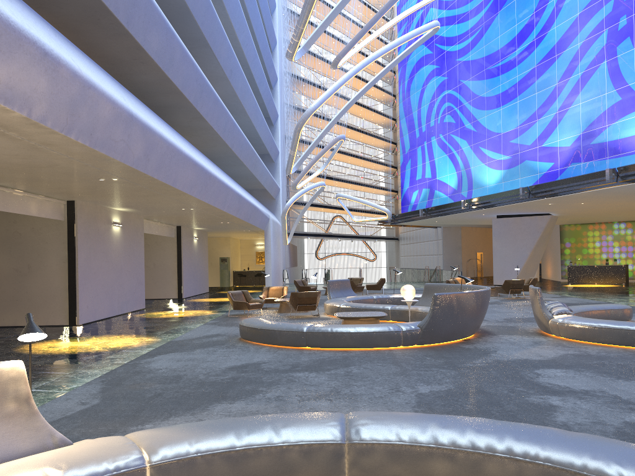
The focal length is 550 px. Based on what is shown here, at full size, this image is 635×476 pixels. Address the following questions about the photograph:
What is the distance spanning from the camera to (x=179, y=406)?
6.22 meters

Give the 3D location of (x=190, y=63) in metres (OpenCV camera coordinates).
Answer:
(-3.16, -4.82, 13.70)

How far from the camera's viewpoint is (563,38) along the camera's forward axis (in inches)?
950

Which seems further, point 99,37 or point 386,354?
point 99,37

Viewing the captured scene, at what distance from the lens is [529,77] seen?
86.7ft

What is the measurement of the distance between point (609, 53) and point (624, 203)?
300 inches

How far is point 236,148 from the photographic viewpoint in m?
21.7

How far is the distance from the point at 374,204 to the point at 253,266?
36.6 feet

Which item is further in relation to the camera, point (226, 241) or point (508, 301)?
point (226, 241)

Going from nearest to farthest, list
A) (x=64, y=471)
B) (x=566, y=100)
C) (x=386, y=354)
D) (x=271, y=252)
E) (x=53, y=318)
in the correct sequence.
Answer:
(x=64, y=471) < (x=386, y=354) < (x=53, y=318) < (x=566, y=100) < (x=271, y=252)

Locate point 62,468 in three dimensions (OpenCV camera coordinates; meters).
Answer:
(-1.52, 1.27, 3.29)

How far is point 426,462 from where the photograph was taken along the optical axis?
375 cm

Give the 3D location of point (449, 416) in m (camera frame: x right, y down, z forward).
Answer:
(1.00, 1.21, 4.15)

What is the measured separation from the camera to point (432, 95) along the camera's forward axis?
35.8 metres

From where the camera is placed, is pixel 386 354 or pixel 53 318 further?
pixel 53 318

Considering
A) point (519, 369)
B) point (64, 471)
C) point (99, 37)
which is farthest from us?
point (99, 37)

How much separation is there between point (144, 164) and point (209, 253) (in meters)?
28.0

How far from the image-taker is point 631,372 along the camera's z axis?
7.53 m

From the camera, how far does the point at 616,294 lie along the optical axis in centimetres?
2299

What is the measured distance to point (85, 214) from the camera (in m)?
15.6

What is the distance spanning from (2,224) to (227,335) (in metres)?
7.71

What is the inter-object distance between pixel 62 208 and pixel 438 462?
549 inches

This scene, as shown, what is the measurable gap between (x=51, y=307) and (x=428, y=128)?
27.7m
